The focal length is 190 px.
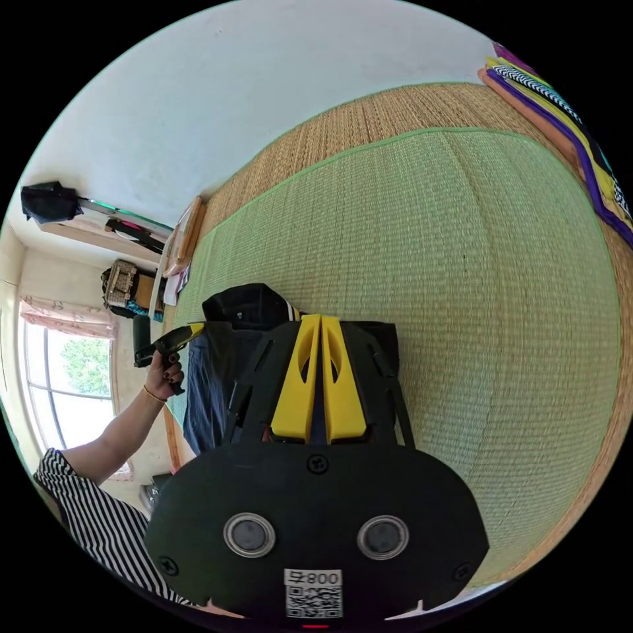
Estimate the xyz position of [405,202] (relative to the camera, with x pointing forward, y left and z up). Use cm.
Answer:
(18.1, -10.4, 14.3)

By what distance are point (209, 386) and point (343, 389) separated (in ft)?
1.365

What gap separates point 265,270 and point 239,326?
108 millimetres

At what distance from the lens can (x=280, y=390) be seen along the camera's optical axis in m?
0.072

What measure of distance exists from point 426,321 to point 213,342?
0.378 metres

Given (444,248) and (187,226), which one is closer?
(444,248)

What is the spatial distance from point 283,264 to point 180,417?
67.7 centimetres

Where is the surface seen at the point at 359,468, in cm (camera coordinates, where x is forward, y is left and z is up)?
(4.3, -1.2, -4.2)

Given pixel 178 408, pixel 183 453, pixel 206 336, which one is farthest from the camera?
pixel 183 453

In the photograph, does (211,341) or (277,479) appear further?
(211,341)

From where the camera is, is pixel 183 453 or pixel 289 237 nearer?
pixel 289 237

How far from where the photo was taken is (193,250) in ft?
2.060

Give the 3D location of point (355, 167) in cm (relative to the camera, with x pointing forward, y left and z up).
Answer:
(22.9, -5.7, 24.5)

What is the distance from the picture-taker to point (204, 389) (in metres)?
0.383

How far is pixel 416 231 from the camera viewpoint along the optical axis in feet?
0.566

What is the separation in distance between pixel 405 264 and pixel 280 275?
19.1 cm

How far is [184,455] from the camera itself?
198.3 cm

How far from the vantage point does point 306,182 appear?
0.286m

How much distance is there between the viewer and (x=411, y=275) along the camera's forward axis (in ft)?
0.570

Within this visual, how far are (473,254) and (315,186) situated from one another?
27.0cm

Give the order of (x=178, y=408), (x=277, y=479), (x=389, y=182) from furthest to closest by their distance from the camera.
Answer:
1. (x=178, y=408)
2. (x=389, y=182)
3. (x=277, y=479)

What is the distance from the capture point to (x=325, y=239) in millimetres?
246

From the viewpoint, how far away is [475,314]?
0.434 ft
